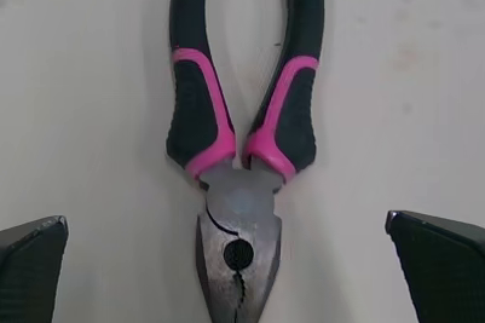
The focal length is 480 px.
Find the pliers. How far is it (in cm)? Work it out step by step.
Pixel: (240, 225)
Edges: (171, 126), (313, 133)
Apparent span = sqrt((313 - 171)**2 + (133 - 126)**2) = 142 px
Physical span ~ 4.9 cm
Depth = focal length * physical span / apparent span = 480 * 4.9 / 142 = 16.6 cm
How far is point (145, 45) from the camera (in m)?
0.20
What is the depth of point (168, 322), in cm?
16.1
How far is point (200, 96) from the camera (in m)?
0.16
